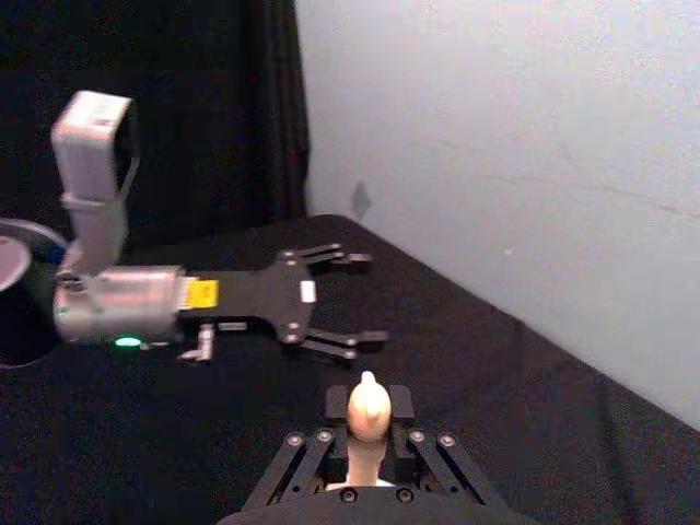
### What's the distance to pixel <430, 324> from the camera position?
20.1 inches

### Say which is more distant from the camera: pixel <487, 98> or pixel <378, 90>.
Pixel <378, 90>

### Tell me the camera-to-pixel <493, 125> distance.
19.0 inches

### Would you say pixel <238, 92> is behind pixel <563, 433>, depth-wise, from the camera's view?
Yes

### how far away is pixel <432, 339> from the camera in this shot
19.1 inches

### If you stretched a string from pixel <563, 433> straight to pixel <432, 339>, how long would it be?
6.4 inches

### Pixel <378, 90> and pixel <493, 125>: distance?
9.2 inches

